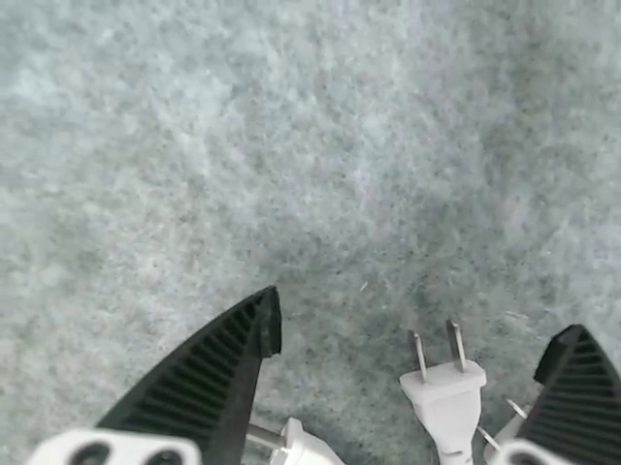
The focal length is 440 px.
Q1. Give me the range from the camera to the spot at pixel <96, 261>. Roughly is fine. Spell it out.
A1. Twelve centimetres

Q2. In the actual world, the spot at pixel <594, 75> is how far from the spot at pixel <84, 403>? Roughly is fine. Spell it out.
A2. Eighteen centimetres

Q3. For this image, determine the depth of the spot at pixel <571, 271>. Roughly is fine. Spell it out.
A3. Fourteen centimetres

Q4. Tell me the distance between the camera and the spot at pixel <448, 259>. Roughly is fine. Spell it out.
A4. Fourteen centimetres

Q5. What's the distance to the spot at pixel <84, 403> from the camera position? Roughly is fine. Spell it out.
A5. Thirteen centimetres

